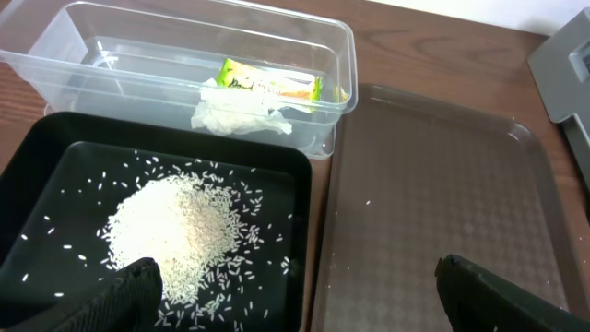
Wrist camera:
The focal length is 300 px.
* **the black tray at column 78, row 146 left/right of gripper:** Left.
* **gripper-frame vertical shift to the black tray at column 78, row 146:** Down: 49 mm.
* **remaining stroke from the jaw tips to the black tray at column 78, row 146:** 225 mm.
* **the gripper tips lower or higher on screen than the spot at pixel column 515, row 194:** Lower.
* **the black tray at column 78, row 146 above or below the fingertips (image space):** Above.
